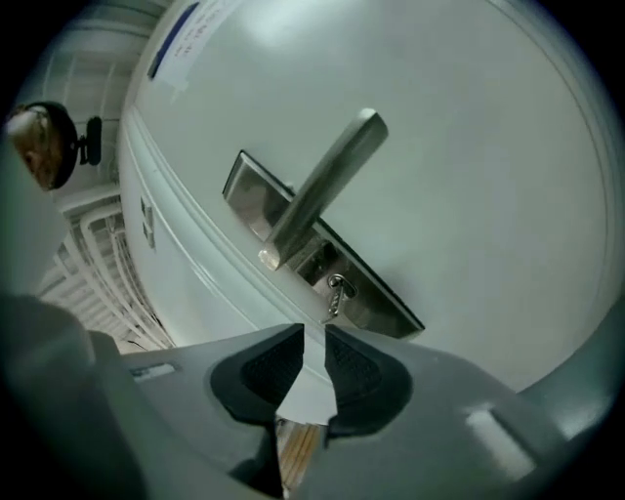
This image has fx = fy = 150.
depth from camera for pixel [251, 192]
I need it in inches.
Depth: 6.3 in.
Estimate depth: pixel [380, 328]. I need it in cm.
Depth: 17.5 cm.
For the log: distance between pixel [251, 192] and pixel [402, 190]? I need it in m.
Close to 0.160 m.
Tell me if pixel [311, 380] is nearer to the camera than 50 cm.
Yes.
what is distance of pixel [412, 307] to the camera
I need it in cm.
15.3 cm from the camera.
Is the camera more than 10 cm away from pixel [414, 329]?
Yes.
